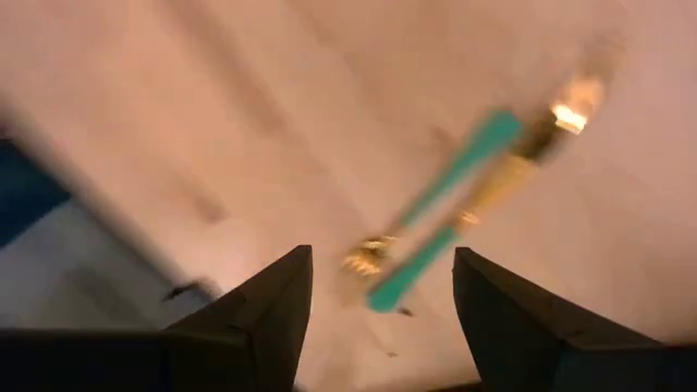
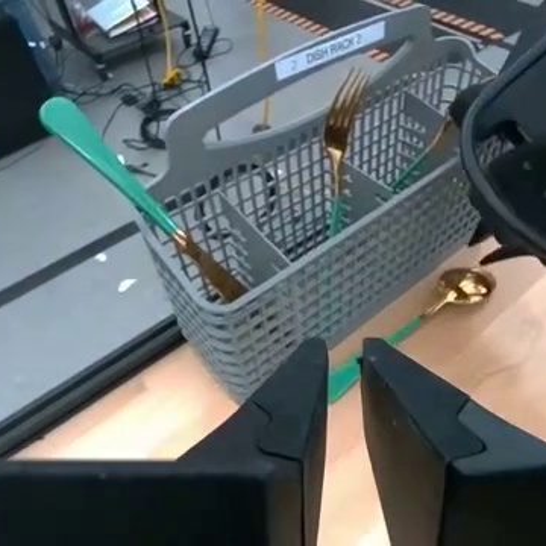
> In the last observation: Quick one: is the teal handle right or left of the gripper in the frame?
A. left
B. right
A.
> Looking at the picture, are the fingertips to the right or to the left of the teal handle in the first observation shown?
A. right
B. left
B.
